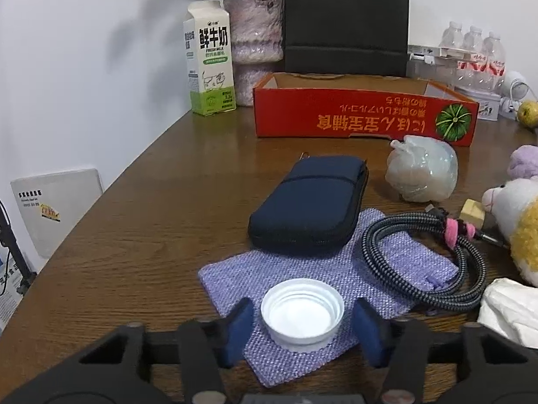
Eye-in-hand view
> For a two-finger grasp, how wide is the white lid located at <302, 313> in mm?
39
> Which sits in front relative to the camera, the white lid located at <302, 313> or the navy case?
white lid
